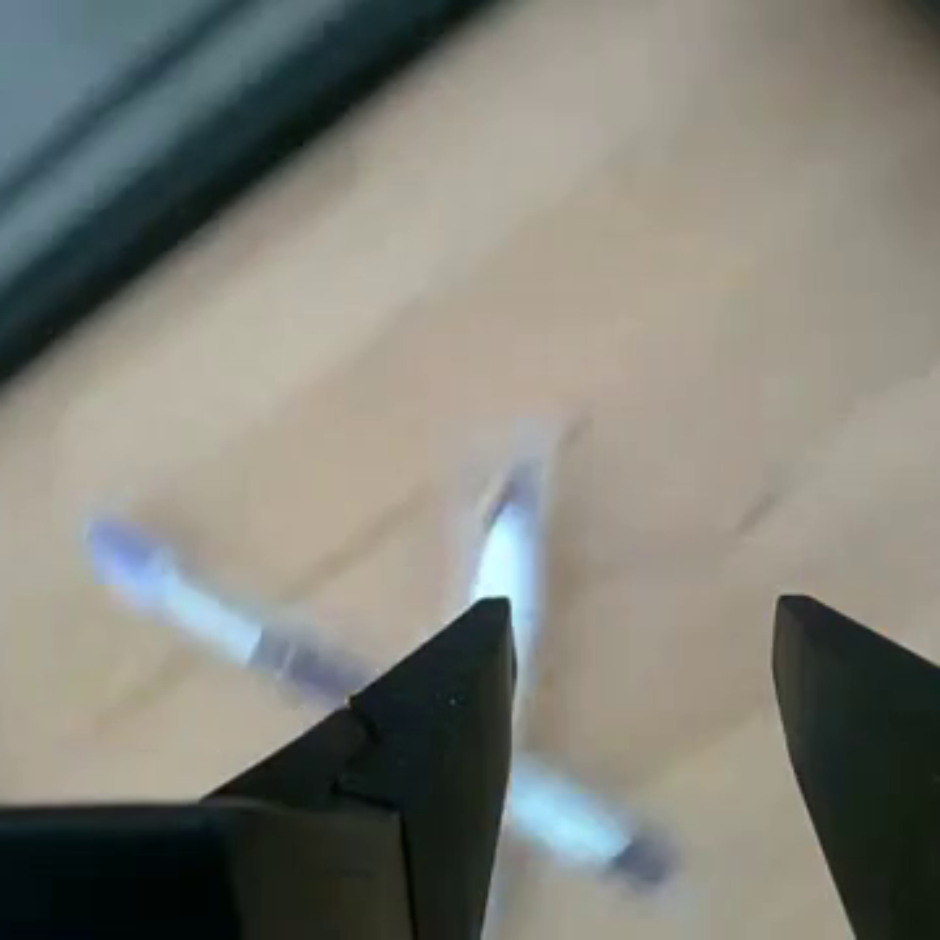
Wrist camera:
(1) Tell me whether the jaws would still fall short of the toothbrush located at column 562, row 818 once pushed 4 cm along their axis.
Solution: Yep
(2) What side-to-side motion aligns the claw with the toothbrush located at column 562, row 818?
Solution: Left by 1.0 cm
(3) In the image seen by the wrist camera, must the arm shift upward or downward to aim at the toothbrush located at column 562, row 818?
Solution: Down
